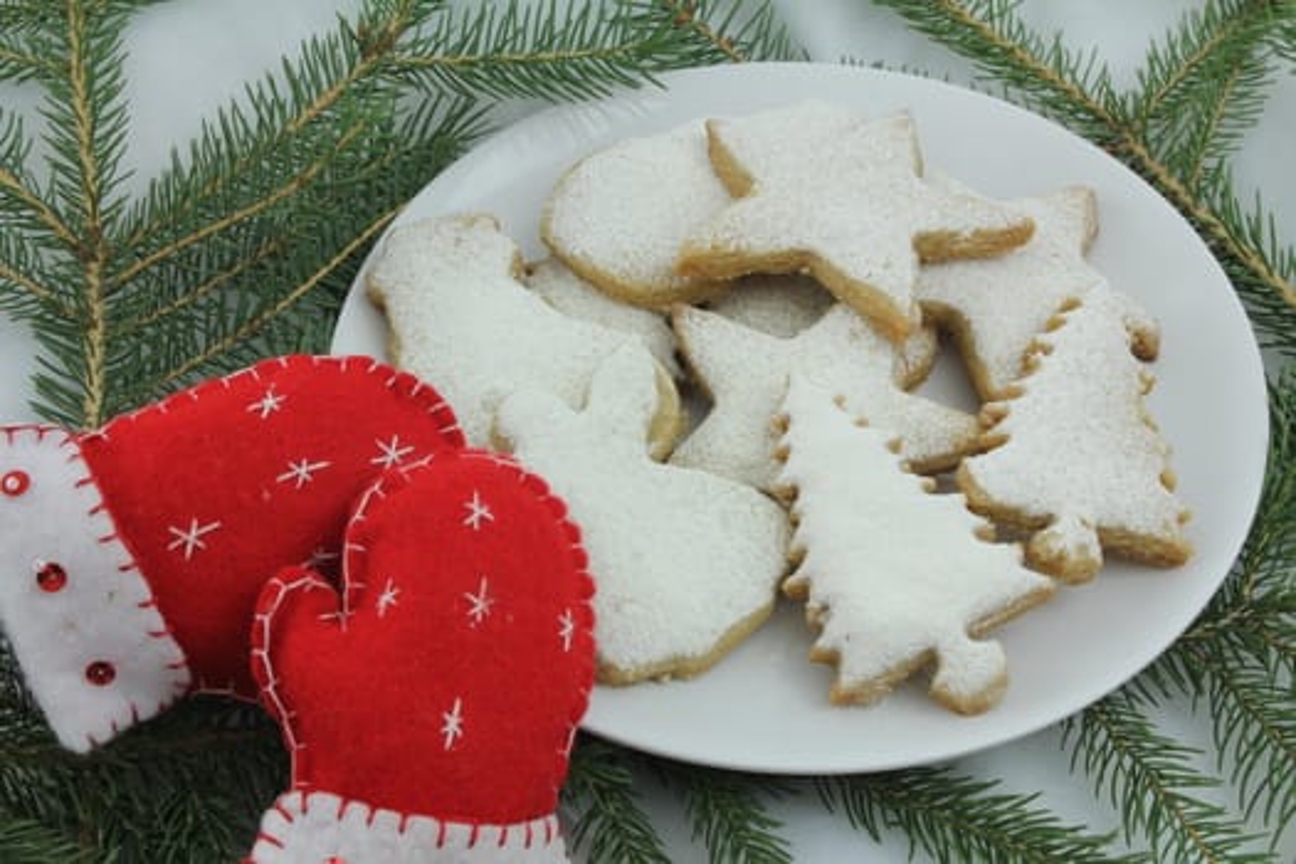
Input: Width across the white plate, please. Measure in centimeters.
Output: 20.1
